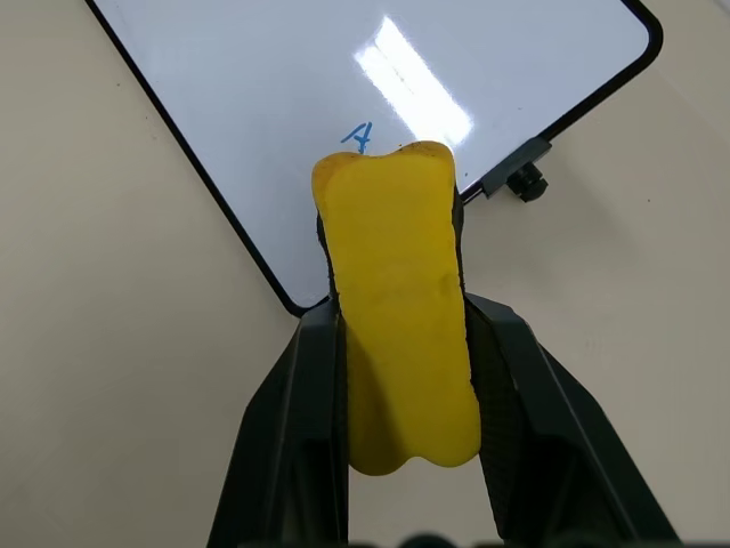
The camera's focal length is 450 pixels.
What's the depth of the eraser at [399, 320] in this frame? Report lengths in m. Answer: Approx. 0.083 metres.
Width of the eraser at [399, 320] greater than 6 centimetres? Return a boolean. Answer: False
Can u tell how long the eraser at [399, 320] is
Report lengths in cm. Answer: Approx. 5.9 centimetres.
